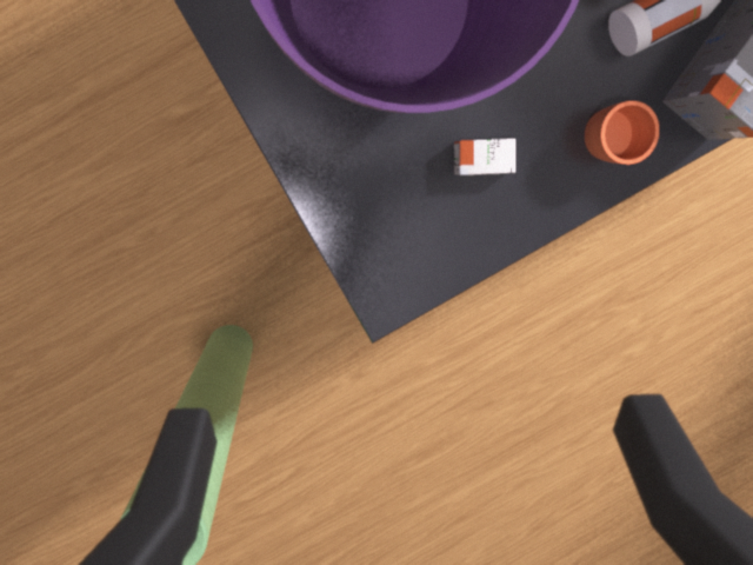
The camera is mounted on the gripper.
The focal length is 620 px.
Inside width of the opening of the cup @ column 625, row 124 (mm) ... 50
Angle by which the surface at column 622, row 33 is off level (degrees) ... 90
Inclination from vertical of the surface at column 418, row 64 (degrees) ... 90
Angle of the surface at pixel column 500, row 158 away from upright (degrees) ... 90
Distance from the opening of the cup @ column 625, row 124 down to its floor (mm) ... 37
